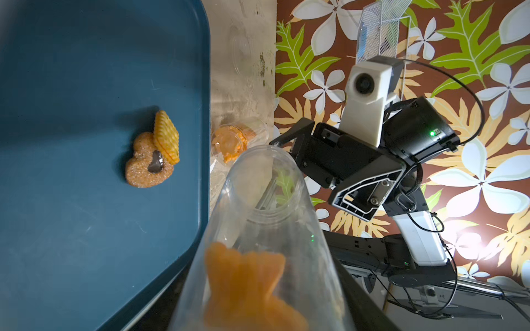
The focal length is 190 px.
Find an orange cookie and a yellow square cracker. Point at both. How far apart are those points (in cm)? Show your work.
Orange cookie: pixel (148, 169), depth ≈ 16.9 cm
Yellow square cracker: pixel (166, 133), depth ≈ 17.3 cm
Gap in the image plane ≈ 3.4 cm
Depth gap = 17.3 - 16.9 = 0.4 cm
Straight-line distance = √(gap in the image plane² + depth gap²) = √(3.4² + 0.4²) = 3.4 cm
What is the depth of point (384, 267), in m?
0.426
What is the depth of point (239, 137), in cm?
28.8
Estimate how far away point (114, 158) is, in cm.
15.1
